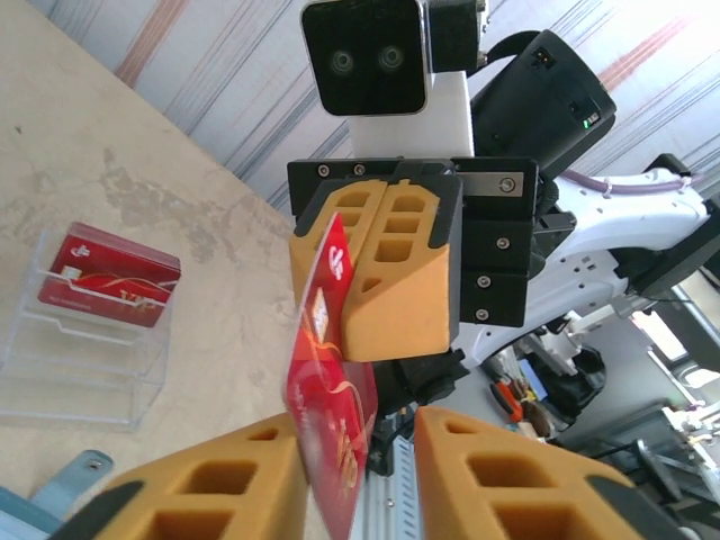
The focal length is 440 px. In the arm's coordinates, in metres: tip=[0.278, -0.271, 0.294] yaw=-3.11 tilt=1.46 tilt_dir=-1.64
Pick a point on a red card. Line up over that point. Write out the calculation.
Red card: at (331, 394)
Spot straight below the gripper: (340, 439)
Gap right in the image ≈ -0.007 m
Gap up in the image ≈ 0.005 m
Image right, in the arm's axes = (cos(yaw), sin(yaw)) = (cos(-3.11), sin(-3.11)) = (-1.000, -0.032)
Image up, in the arm's axes = (-sin(yaw), cos(yaw)) = (0.032, -1.000)
Move = gap right · image right + gap up · image up = -0.007 · (-1.000, -0.032) + 0.005 · (0.032, -1.000) = (0.007, -0.005) m
New position = tip + move = (0.278, -0.271) + (0.007, -0.005) = (0.285, -0.276) m
Length of the move = √(0.007² + (-0.005)²) = 0.009 m
Lined up before moving (within 0.02 m)? 0.009 < 0.02, so yes
